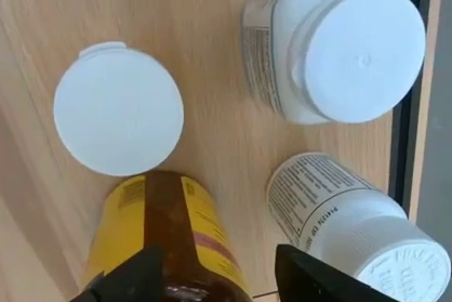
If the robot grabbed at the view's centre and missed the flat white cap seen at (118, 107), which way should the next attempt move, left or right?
Left
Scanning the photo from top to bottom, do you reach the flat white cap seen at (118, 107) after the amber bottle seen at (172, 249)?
No
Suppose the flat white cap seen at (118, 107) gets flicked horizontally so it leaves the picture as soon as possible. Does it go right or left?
Left
